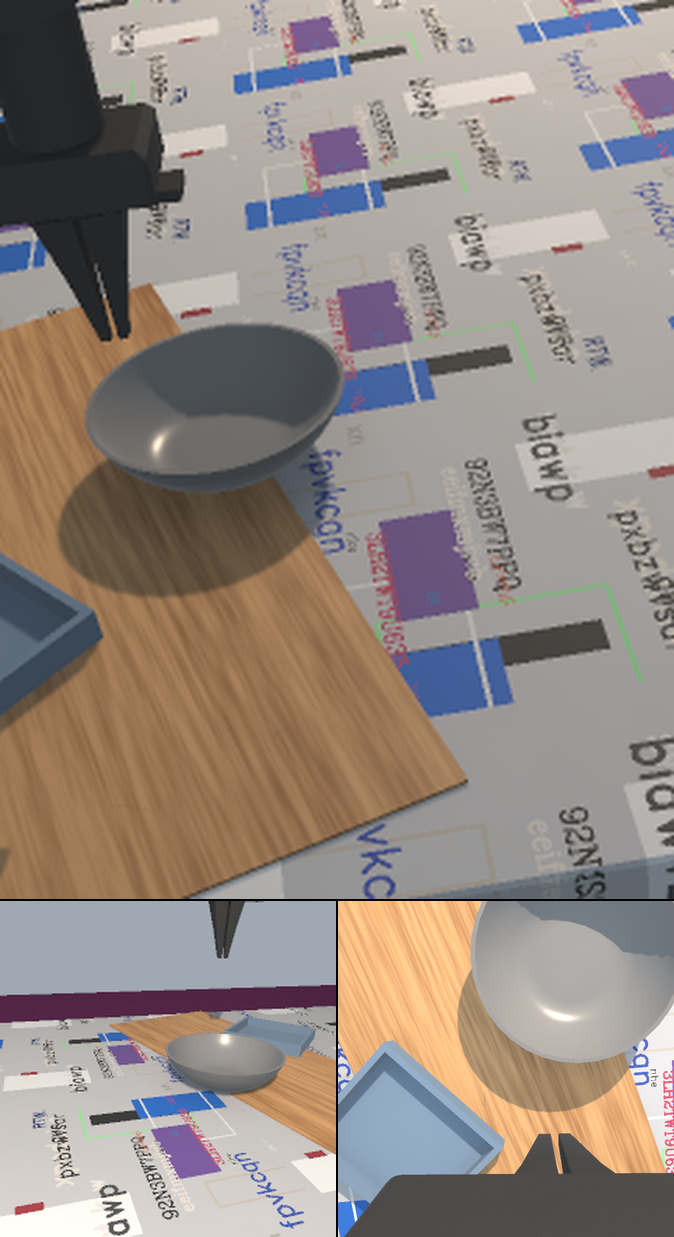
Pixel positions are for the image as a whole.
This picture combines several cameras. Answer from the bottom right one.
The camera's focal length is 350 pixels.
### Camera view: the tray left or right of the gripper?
From the hand's current position, the tray is to the left.

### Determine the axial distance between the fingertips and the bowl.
Projected onto the approach axis, the distance from the fingertips to the bowl comes to 13.6 centimeters.

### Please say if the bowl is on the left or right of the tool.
To bring the tool in line with the bowl, nudge it right.

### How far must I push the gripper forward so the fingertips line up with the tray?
In the gripper's forward direction, the gap from the tips to the tray measures 13.4 centimeters.

